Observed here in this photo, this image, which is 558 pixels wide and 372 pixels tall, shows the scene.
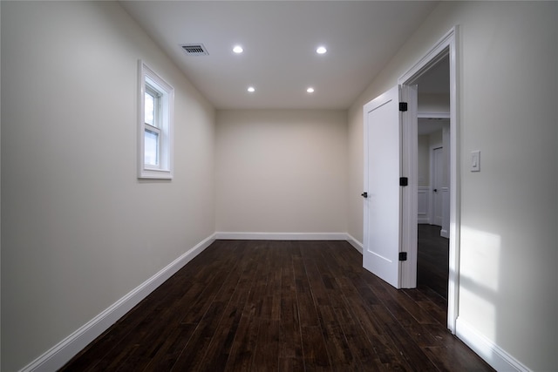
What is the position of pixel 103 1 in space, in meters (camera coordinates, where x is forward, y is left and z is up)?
(1.70, 1.27, 1.34)

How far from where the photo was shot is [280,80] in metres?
3.23

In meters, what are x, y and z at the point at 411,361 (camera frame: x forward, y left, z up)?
(1.38, -0.78, -1.04)

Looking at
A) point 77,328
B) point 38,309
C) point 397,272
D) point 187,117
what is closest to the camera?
point 38,309

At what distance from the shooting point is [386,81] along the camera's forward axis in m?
2.81

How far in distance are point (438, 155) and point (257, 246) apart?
18.1 feet

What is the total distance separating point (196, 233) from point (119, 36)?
2.54 metres

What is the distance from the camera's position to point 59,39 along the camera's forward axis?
138 centimetres

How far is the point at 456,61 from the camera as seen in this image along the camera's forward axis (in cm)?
162

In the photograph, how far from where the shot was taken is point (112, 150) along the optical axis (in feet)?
5.89

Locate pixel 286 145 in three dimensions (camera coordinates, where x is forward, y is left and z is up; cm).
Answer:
(452, -14, 79)

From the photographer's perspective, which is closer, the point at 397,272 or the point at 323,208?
the point at 397,272

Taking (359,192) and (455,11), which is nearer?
(455,11)

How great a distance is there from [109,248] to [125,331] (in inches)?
23.5

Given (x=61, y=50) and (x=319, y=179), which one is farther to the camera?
(x=319, y=179)

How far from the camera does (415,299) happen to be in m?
2.18

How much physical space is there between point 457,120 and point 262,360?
1989mm

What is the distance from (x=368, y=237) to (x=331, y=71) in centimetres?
214

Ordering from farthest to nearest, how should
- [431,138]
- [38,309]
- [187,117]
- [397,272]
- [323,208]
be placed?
[431,138]
[323,208]
[187,117]
[397,272]
[38,309]

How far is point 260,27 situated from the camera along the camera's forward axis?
2.11 metres

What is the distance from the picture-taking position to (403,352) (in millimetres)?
1468

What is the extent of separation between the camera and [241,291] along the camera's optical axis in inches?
90.7

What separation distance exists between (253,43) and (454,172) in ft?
6.96
